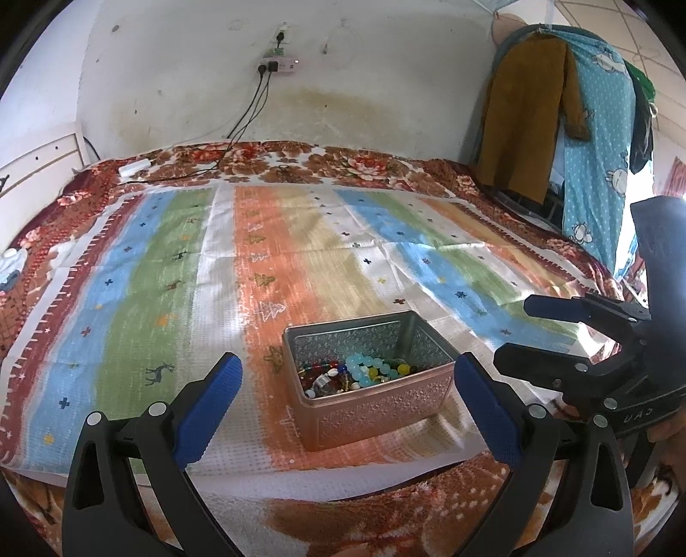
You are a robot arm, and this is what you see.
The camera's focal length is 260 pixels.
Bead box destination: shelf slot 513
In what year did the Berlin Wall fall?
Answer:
The Berlin Wall fell in 1989.
In terms of depth, which comes first from the camera: the rose-gold embossed metal box at (377, 418) or the power strip at (282, 62)?
Answer:
the rose-gold embossed metal box
Tell me which of the floral blanket at (343, 161) and the spot at pixel (525, 367) is more distant from the lens.
Answer:
the floral blanket at (343, 161)
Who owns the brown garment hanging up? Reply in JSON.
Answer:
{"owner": null, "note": "can't tell from the photo"}
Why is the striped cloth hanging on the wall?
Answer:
It isn't; it's spread over the bed.
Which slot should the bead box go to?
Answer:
Shelf slot 513.
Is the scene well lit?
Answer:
Yes, the scene is brightly and fairly evenly lit.
The striped cloth at (300, 240): less than 240 millimetres from camera?
Answer:
no
